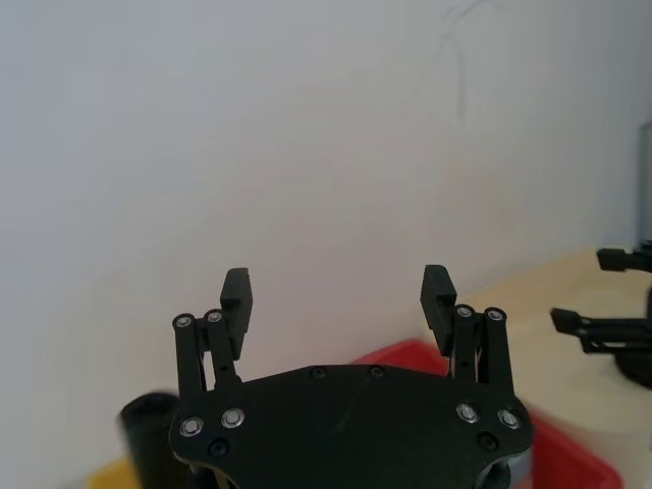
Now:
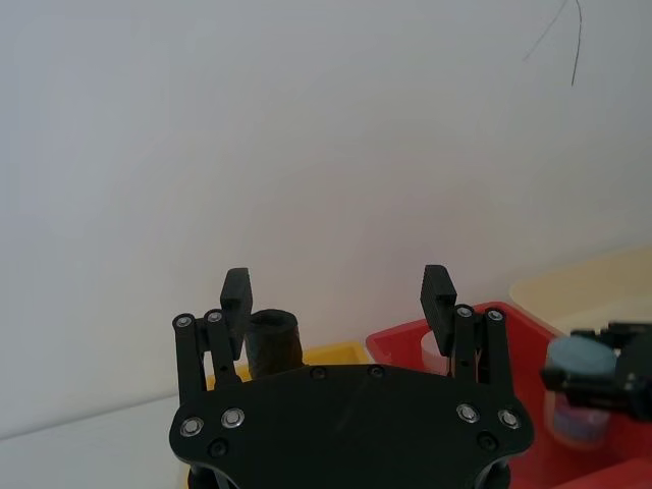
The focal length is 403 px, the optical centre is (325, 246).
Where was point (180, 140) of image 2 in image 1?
[42, 184]
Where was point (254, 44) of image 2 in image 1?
[128, 74]
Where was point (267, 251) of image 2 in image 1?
[162, 303]
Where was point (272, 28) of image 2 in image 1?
[149, 56]
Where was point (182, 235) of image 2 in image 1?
[53, 296]
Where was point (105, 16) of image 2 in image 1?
out of view
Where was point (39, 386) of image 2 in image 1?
out of view
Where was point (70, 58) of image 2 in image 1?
out of view
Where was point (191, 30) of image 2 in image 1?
[45, 56]
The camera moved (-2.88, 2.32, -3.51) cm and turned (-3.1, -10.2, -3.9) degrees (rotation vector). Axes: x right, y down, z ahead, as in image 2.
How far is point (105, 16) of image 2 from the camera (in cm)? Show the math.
In image 1: out of view, so can't triangulate
Estimated depth ≈ 37.8 cm
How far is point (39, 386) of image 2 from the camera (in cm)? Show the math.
In image 1: out of view, so can't triangulate
Estimated depth ≈ 45.8 cm
